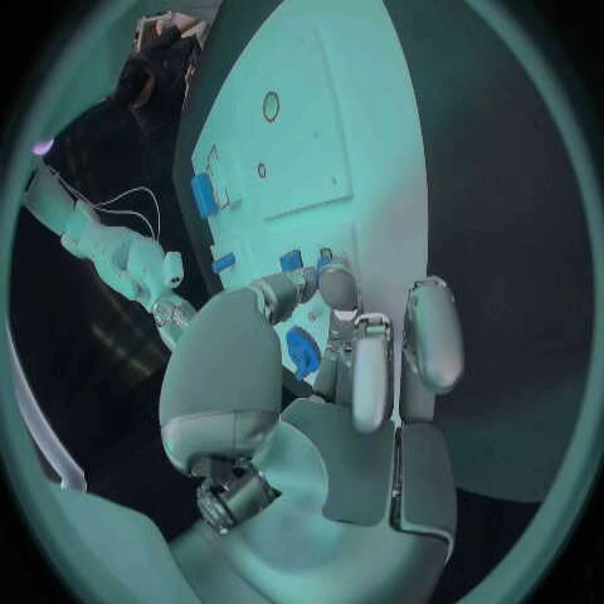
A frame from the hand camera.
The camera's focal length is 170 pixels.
Is pixel (x=293, y=227) at less than 30 cm from the camera? Answer in JSON.
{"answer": true}

how far between pixel (x=293, y=227) and pixel (x=425, y=244)
[cm] Answer in JSON.
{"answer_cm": 11.7}

Is pixel (x=371, y=271) in excess of 7 cm from the lens? Answer in JSON.
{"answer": true}

How far does pixel (x=347, y=179) lie from the point of view of this shot? [cm] Answer in JSON.
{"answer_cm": 10.4}

